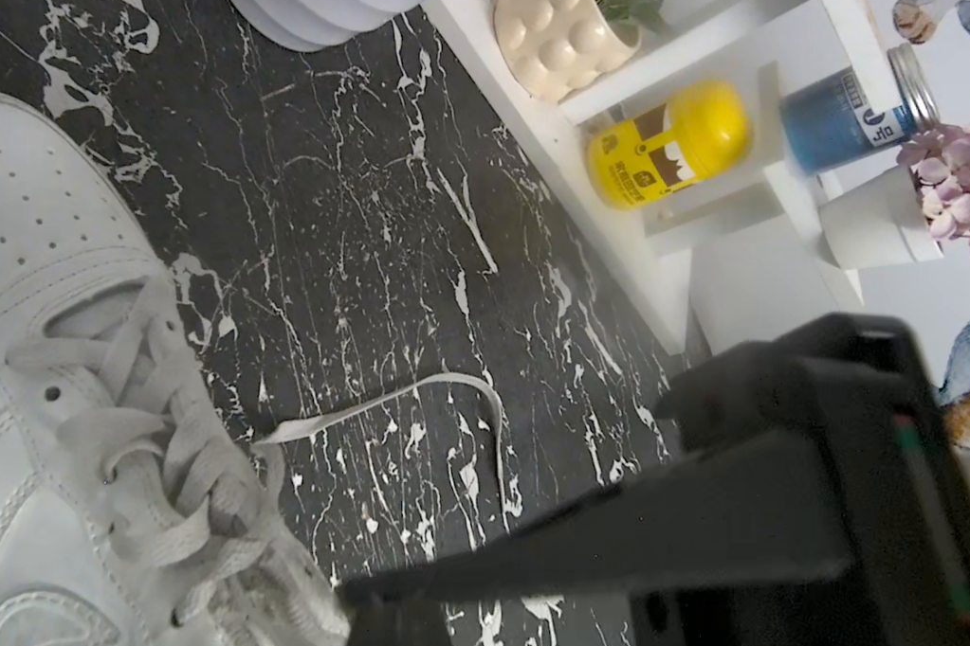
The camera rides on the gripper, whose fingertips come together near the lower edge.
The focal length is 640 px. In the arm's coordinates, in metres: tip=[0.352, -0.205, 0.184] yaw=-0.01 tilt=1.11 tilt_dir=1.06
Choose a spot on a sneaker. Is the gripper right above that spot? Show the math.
Sneaker: at (78, 555)
Spot straight below the gripper: (157, 619)
Gap right in the image ≈ -0.014 m
Gap up in the image ≈ 0.013 m
Image right, in the arm's axes = (cos(yaw), sin(yaw)) = (cos(-0.01), sin(-0.01)) = (1.000, -0.010)
Image up, in the arm's axes = (-sin(yaw), cos(yaw)) = (0.010, 1.000)
Move = gap right × image right + gap up × image up = -0.014 × (1.000, -0.010) + 0.013 × (0.010, 1.000) = (-0.014, 0.013) m
Target = tip + move = (0.352, -0.205) + (-0.014, 0.013) = (0.338, -0.192) m
Distance to move = √((-0.014)² + 0.013²) = 0.019 m
Lined up (within 0.02 m)? 0.019 < 0.02, so yes
